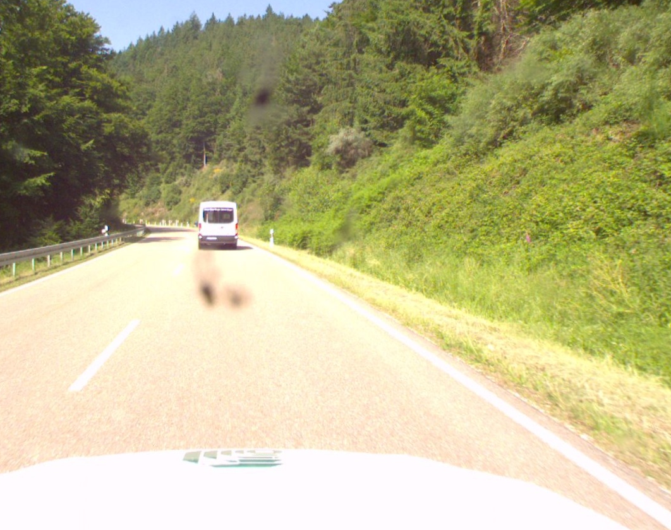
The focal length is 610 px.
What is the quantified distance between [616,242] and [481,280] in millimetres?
2923

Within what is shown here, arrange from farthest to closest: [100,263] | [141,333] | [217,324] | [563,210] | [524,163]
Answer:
[100,263], [524,163], [563,210], [217,324], [141,333]

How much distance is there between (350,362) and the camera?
6.73m

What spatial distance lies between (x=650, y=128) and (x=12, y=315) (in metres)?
13.7

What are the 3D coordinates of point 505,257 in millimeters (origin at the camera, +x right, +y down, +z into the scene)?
(3397, -201, 13812)

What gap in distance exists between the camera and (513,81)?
2310cm

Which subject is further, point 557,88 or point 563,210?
point 557,88

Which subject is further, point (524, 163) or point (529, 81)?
point (529, 81)

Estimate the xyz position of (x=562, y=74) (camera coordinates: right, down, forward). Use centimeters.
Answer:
(680, -589, 2023)

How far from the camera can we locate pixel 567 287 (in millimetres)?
10631

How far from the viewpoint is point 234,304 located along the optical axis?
10998mm

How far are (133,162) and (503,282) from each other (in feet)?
217

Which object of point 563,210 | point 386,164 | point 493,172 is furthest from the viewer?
point 386,164

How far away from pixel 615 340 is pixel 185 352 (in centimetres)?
561

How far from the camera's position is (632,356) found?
8.01 m

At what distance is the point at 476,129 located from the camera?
23.7 m

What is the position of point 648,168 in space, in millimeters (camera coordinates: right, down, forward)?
(5791, -1868, 12905)

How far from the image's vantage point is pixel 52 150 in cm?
6094

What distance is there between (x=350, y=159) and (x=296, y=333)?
40.5 metres

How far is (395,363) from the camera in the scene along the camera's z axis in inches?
266

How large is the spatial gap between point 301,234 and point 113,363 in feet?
90.3

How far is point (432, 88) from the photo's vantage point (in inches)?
1297

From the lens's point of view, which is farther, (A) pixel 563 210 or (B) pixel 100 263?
(B) pixel 100 263
